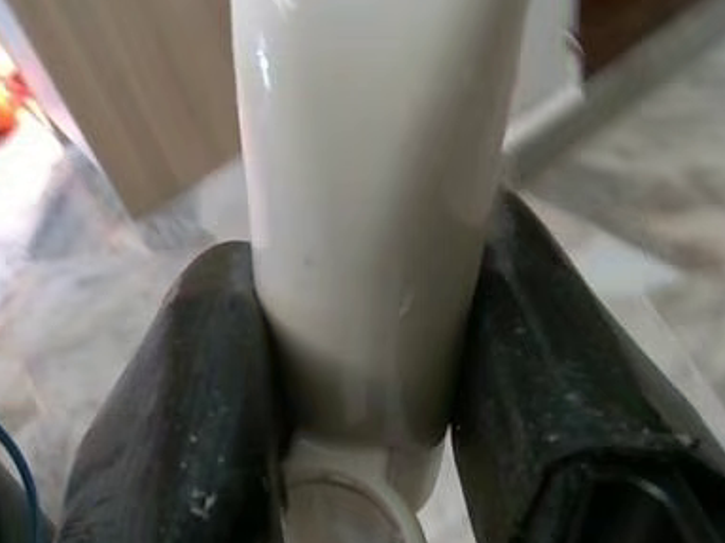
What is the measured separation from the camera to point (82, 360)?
1.105m

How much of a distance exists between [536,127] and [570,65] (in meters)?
0.094

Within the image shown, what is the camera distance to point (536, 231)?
81mm

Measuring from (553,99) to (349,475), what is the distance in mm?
1091

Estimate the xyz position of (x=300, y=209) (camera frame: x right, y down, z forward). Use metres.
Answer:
(-0.005, -0.005, 0.064)

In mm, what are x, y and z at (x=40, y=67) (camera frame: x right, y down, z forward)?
(-482, -307, 1110)

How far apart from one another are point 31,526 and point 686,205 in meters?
0.883

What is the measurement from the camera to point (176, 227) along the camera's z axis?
4.173 ft

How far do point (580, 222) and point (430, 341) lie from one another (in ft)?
3.419

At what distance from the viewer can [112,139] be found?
47.33 inches

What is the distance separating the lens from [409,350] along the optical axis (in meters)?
0.069

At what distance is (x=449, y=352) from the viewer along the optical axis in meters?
0.072

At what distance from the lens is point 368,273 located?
6.5 cm

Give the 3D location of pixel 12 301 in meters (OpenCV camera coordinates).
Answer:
(-0.591, 0.051, 1.238)

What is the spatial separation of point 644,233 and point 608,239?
44 millimetres

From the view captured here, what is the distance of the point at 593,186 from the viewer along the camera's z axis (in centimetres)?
111.4

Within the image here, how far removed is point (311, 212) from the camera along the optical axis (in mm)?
63
